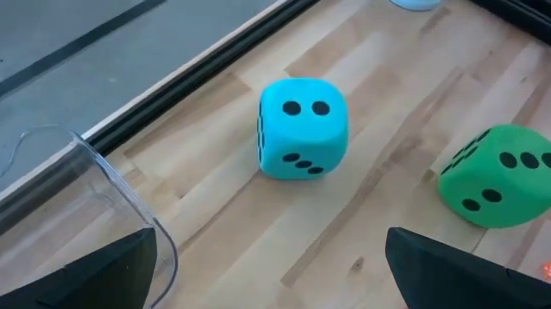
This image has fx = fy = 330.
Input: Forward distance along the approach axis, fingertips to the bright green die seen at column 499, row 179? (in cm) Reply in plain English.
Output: Looking down the gripper's axis, the fingertips are behind the bright green die seen at column 499, row 179 by 19 cm.
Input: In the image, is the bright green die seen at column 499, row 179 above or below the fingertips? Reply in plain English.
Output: In the image, the bright green die seen at column 499, row 179 is above the fingertips.
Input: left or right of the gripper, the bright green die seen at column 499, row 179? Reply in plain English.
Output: To bring the tool in line with the bright green die seen at column 499, row 179, nudge it right.
